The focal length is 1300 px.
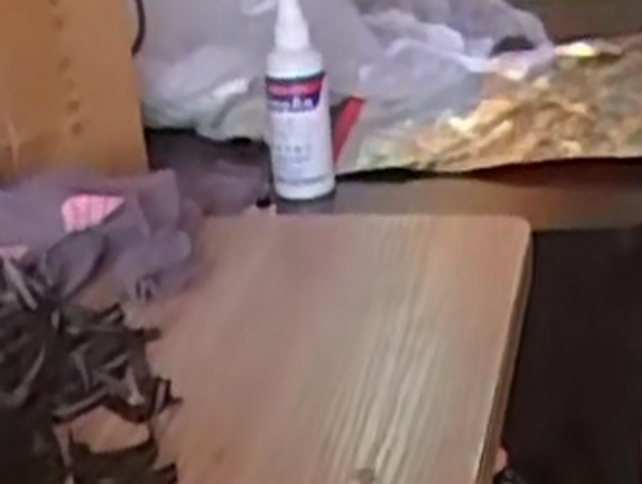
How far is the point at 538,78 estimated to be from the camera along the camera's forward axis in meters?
1.030

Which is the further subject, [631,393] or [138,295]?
[631,393]

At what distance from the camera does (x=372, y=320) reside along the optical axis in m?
0.671

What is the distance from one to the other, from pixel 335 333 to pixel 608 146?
0.999 ft

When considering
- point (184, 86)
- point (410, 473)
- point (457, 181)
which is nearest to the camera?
point (410, 473)

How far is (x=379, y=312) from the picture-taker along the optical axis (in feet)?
2.208

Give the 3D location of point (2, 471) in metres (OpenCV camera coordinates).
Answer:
(-0.124, 0.089, 0.503)

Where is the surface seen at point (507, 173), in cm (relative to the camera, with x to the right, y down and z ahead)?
(12.1, -4.4, 85.3)

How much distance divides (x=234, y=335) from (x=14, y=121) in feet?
0.955

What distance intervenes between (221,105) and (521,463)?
0.687 m

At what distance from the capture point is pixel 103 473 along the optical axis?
1.705 ft

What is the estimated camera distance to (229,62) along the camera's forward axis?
3.125 ft

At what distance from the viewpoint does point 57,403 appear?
22.76 inches

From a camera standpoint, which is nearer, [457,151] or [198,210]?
[198,210]

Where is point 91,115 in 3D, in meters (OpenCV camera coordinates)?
(-0.155, -0.085, 0.888)

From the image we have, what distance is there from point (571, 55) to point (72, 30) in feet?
1.394

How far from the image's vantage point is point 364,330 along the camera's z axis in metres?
0.667

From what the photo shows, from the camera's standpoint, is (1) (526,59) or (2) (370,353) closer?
(2) (370,353)

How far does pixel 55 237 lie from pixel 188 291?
0.079 metres

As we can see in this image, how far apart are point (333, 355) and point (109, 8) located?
34.5 centimetres

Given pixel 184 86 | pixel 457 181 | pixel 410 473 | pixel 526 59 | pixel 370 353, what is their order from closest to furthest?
pixel 410 473 → pixel 370 353 → pixel 457 181 → pixel 184 86 → pixel 526 59

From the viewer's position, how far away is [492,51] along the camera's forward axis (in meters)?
1.099

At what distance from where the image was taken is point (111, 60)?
0.876 m
